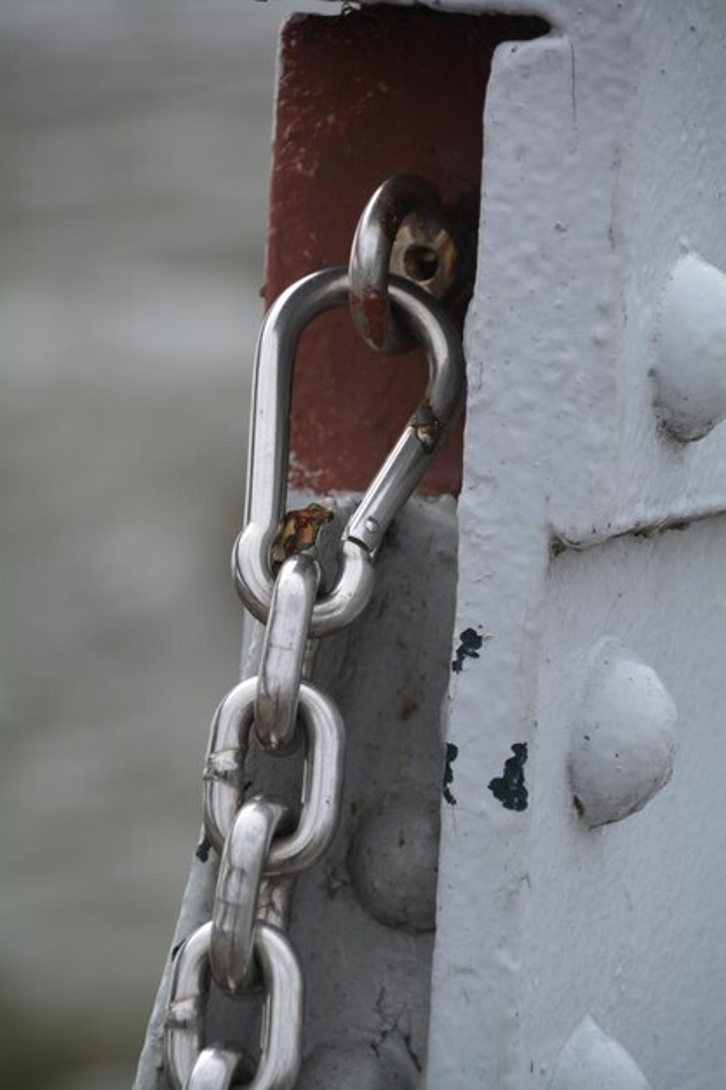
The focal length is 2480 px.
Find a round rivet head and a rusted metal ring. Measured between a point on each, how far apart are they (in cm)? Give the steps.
Round rivet head: at (620, 735), depth ≈ 54.5 cm
Rusted metal ring: at (401, 253), depth ≈ 56.8 cm
Gap across the image ≈ 11.9 cm
Depth gap = 56.8 − 54.5 = 2.3 cm
Distance = √(gap across the image² + depth gap²) = √(11.9² + 2.3²) = 12.1 cm
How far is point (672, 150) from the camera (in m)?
0.527
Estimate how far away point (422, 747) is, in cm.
57.7
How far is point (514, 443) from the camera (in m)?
0.522
